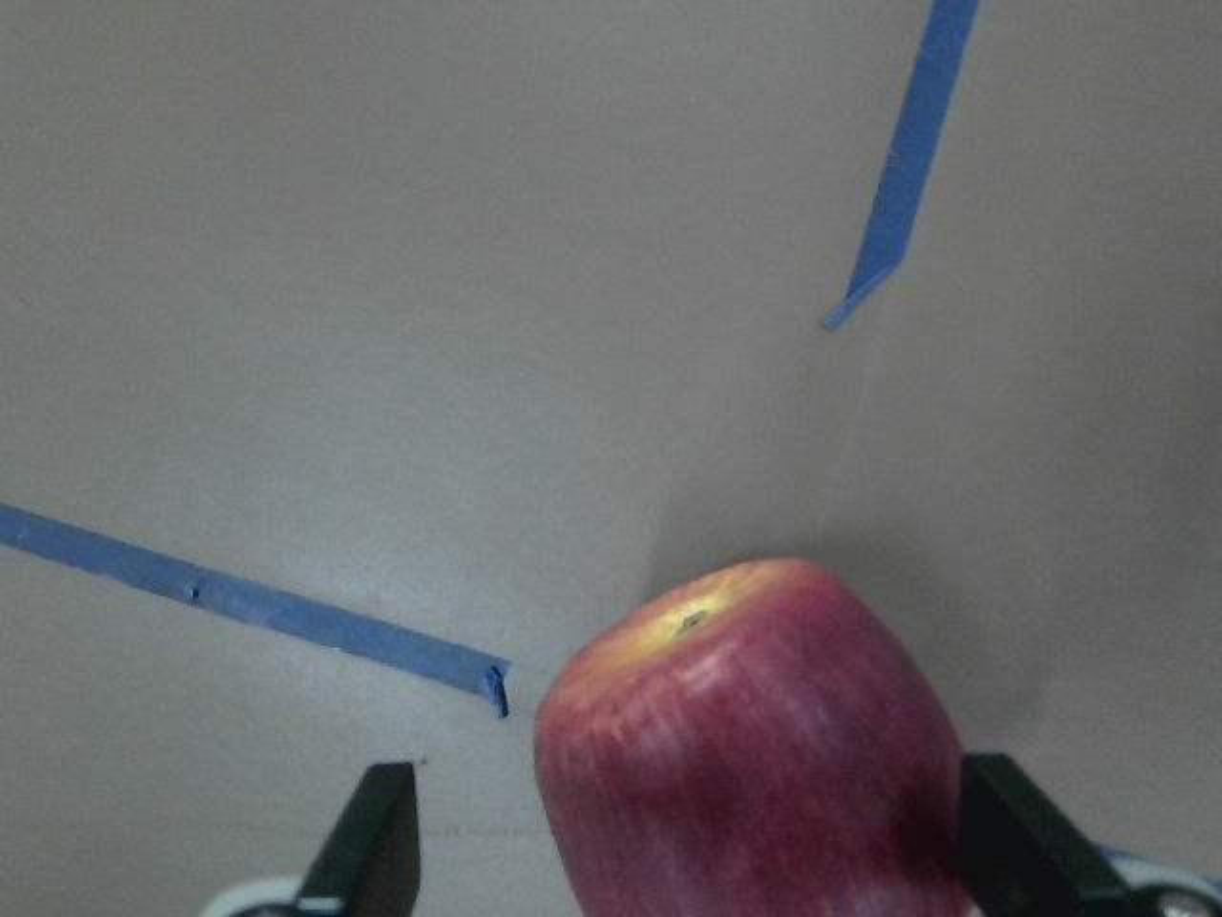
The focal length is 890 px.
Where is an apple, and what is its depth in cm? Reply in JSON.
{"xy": [749, 753], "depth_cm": 15.1}
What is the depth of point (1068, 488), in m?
0.20
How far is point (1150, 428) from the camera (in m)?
0.20
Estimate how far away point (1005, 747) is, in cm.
19.8
